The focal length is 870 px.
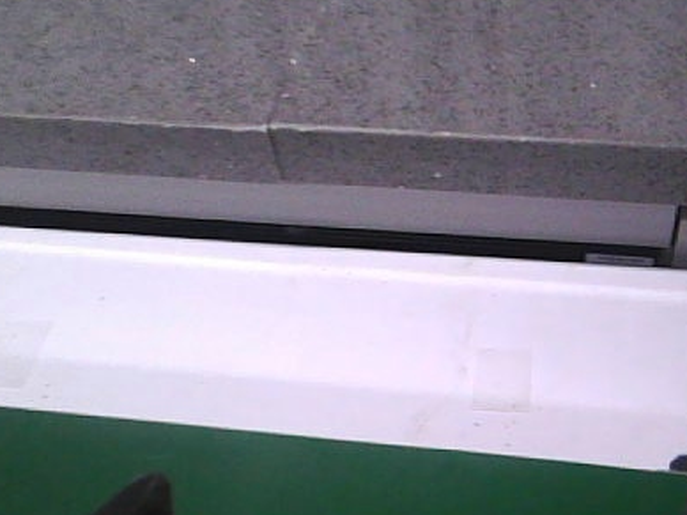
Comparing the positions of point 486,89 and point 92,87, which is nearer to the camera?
point 486,89

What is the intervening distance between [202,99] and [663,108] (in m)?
0.25

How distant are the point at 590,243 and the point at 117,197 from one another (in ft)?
0.96

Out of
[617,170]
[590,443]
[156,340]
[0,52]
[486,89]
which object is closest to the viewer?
[590,443]

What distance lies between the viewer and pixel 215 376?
0.49m

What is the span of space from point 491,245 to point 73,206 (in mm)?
271

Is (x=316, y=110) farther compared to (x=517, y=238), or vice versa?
(x=517, y=238)

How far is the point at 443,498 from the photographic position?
337 millimetres

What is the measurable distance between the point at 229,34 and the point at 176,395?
22.6 cm

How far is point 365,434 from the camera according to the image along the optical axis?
1.453 ft

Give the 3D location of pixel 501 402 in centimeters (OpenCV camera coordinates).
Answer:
(8.2, 7.5, 44.5)

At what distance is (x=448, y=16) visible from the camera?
0.54 metres

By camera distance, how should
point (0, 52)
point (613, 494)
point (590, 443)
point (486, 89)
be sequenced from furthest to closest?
point (0, 52) > point (486, 89) > point (590, 443) > point (613, 494)

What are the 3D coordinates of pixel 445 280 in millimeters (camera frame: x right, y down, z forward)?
(60, 14, 515)

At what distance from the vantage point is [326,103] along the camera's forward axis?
0.49 meters

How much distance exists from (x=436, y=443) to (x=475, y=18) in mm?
262

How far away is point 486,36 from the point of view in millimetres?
519

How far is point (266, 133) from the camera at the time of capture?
0.48 metres

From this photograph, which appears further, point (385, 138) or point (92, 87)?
point (92, 87)

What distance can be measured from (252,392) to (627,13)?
313mm

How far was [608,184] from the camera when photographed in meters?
0.45

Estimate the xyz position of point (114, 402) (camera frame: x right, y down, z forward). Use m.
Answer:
(-0.123, 0.079, 0.483)

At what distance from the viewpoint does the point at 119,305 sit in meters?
0.54
